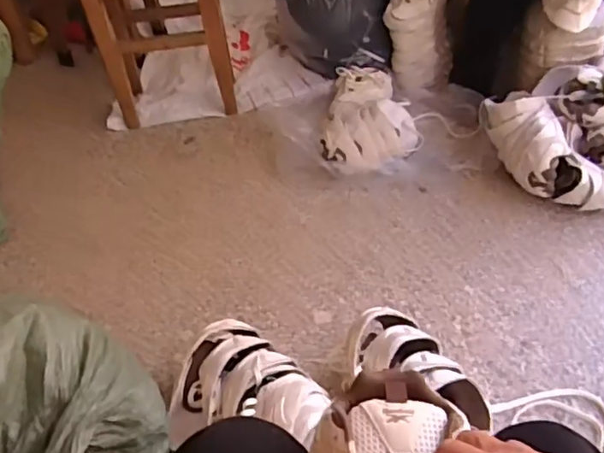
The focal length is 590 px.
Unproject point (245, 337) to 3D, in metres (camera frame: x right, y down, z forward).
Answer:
(-0.091, 0.179, 0.954)

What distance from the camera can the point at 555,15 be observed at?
124.6 cm

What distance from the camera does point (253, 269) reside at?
119.1 centimetres

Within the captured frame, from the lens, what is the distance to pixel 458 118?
1522mm

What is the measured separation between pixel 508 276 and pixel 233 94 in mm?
949

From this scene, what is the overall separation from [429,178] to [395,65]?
45.5cm

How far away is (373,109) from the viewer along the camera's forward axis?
1.384 m

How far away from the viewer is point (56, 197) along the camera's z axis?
1451 mm

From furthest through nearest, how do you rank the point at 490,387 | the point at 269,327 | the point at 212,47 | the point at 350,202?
the point at 212,47 → the point at 350,202 → the point at 269,327 → the point at 490,387

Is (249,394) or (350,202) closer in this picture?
(249,394)

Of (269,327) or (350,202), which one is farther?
(350,202)

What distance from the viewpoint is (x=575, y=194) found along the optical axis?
119.5 cm

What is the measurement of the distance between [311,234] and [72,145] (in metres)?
0.791

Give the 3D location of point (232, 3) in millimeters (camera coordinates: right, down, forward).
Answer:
(-222, -716, 1916)

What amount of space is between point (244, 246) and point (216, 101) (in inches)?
24.46

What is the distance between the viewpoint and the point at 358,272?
1.169 meters

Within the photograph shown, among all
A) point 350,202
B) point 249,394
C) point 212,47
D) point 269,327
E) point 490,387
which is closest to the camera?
point 249,394

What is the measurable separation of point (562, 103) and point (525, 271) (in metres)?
0.391

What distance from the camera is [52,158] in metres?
1.587

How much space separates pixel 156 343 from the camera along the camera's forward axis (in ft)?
3.509

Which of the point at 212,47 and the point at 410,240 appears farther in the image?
the point at 212,47

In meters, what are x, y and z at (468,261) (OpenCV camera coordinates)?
(0.334, 0.071, 1.163)

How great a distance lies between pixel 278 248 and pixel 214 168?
366 millimetres
